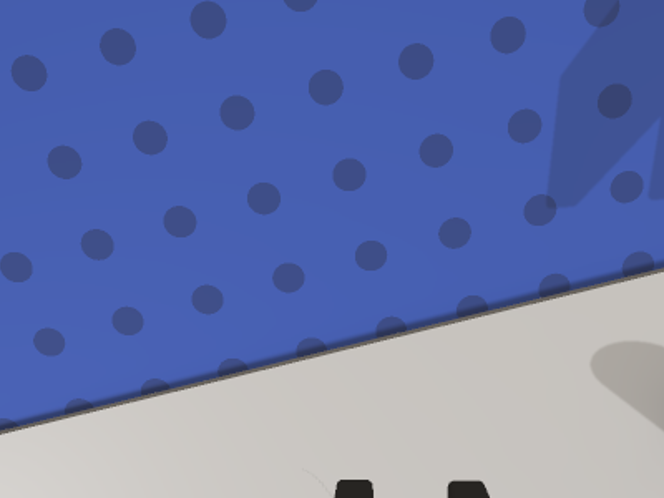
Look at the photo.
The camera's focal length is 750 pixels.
Out of the spot at pixel (7, 29) and the spot at pixel (35, 394), the one further from the camera is the spot at pixel (35, 394).
The depth of the spot at pixel (85, 337) is 6.4 inches.
The actual distance between the spot at pixel (35, 22) and the spot at pixel (463, 249) is close to 3.7 inches.
